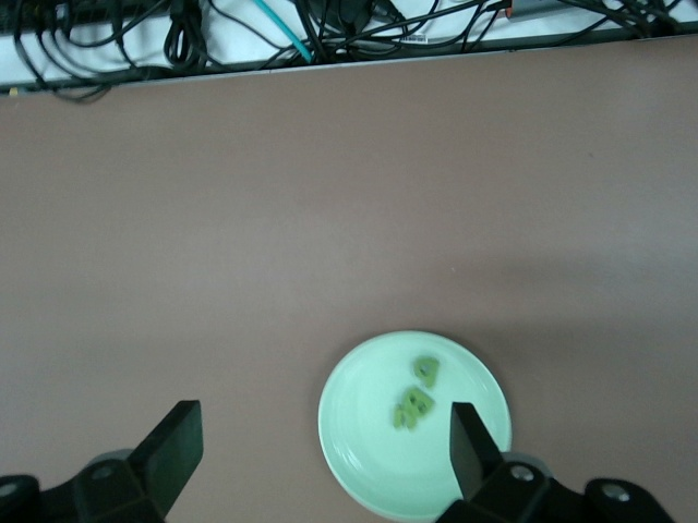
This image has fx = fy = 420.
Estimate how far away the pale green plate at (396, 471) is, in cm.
45.4
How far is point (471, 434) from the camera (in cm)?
12.5
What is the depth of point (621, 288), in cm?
44.2
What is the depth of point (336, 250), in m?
0.48
